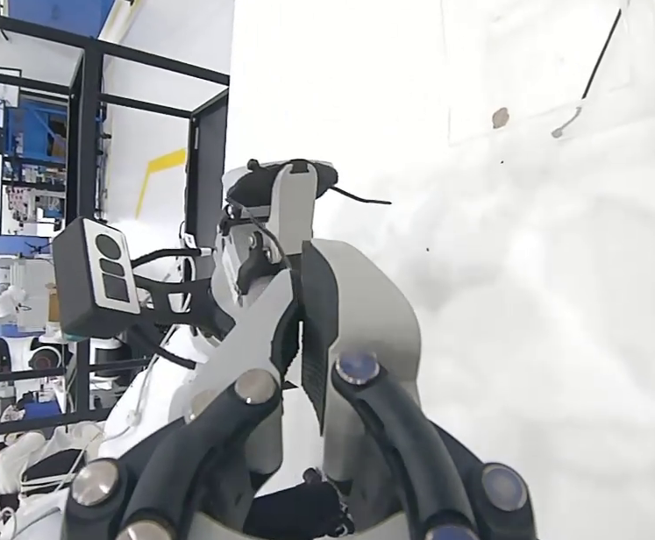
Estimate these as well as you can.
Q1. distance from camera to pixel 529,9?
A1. 0.25 m

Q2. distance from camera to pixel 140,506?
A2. 0.06 m

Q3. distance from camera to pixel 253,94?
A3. 0.53 m

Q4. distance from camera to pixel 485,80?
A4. 0.27 m

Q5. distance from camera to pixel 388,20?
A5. 0.34 m

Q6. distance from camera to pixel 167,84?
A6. 2.78 m

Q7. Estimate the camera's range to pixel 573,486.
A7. 0.24 m

